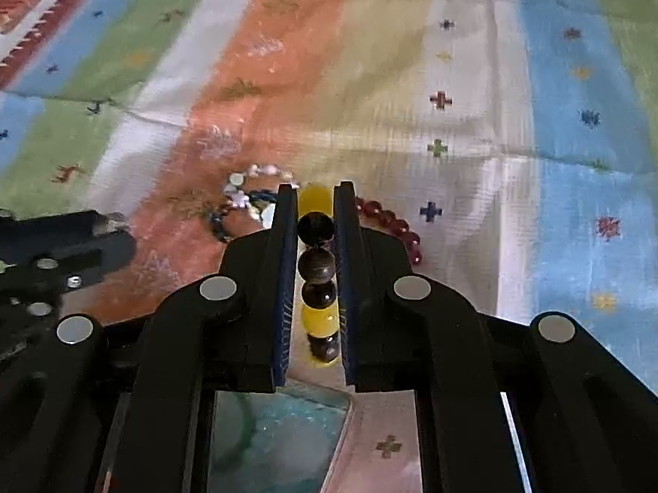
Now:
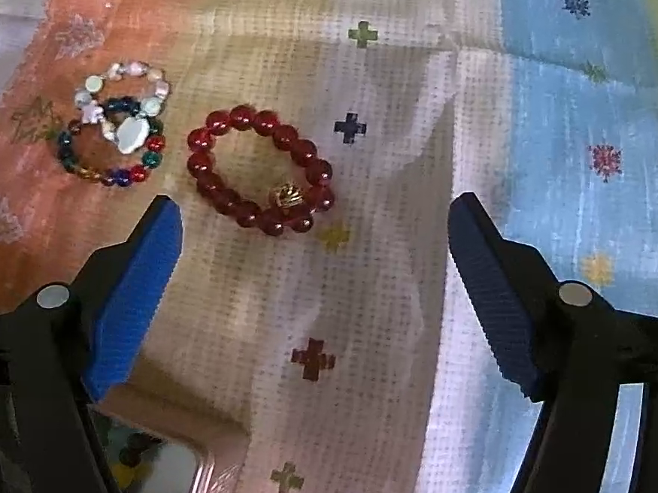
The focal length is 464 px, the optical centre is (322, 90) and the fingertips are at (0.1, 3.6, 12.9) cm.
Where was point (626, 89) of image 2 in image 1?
[625, 177]
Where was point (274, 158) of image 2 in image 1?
[378, 232]
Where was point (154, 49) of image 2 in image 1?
[283, 156]
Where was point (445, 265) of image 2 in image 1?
[496, 300]
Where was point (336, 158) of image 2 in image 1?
[422, 231]
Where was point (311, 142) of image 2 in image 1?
[405, 221]
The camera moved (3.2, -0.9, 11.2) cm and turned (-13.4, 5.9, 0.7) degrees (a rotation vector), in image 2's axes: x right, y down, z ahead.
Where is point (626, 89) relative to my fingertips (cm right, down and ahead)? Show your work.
Same point in image 1: (625, 177)
Lens distortion: too large to triangulate
Depth by eye ≈ 23.6 cm
Right of the camera ≈ 18.4 cm
Down from the camera ≈ 0.0 cm
Offset = (right, down, depth) − fingertips = (18.4, 0.0, 23.6) − (0.1, 3.6, 12.9) = (18.3, -3.6, 10.7) cm
Is that point where the fingertips would close? no
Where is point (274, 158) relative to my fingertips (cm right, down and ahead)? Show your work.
Same point in image 1: (378, 232)
Lens distortion: too large to triangulate
Depth by eye ≈ 22.8 cm
Right of the camera = (x − centre x) × depth ÷ focal length = (274 − 322) × 22.8 ÷ 464 = -2.4 cm
Down from the camera = (y − centre y) × depth ÷ focal length = (158 − 90) × 22.8 ÷ 464 = 3.3 cm
Offset = (right, down, depth) − fingertips = (-2.4, 3.3, 22.8) − (0.1, 3.6, 12.9) = (-2.5, -0.3, 9.9) cm
Is that point where the fingertips would close? no
